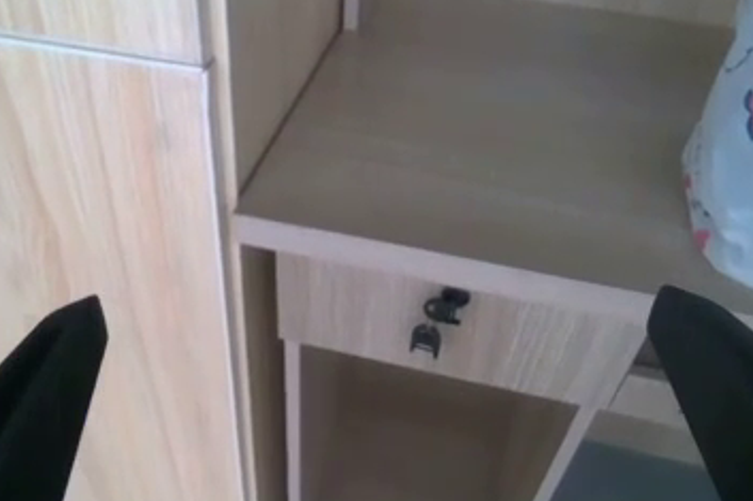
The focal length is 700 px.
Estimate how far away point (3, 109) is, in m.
0.513
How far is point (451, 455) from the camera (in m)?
1.040
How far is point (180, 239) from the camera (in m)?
0.560
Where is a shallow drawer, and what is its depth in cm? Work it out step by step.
Location: (538, 350)
Edges: (278, 295), (623, 367)
Apparent size = sqrt((623 - 278)^2 + (367 - 295)^2) = 352 px
Physical size: about 28.4 cm
Depth = focal length * physical size / apparent size = 700 * 28.4 / 352 = 56.5 cm
